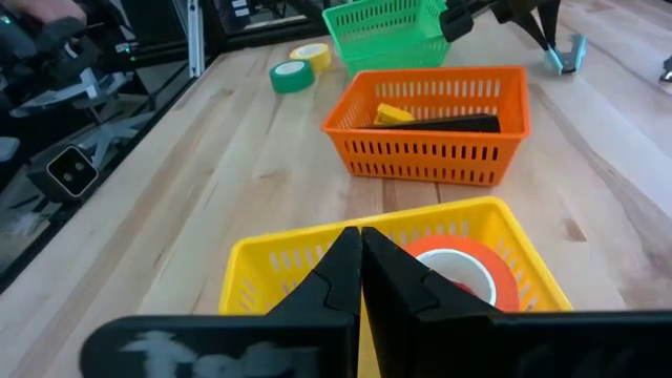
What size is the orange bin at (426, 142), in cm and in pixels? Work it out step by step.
Actual size ~ 14.5 cm
Edge pixels: (325, 131), (530, 125)
Size in pixels = sqrt((530 - 325)**2 + (131 - 125)**2) = 205 px
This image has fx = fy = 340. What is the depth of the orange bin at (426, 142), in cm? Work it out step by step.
Depth = focal length * actual size / size in pixels = 340 * 14.5 / 205 = 24.0 cm
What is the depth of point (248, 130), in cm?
41.6
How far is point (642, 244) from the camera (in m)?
0.21
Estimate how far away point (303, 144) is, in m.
0.37
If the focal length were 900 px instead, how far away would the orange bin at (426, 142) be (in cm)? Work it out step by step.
Depth = focal length * actual size / size in pixels = 900 * 14.5 / 205 = 63.7 cm
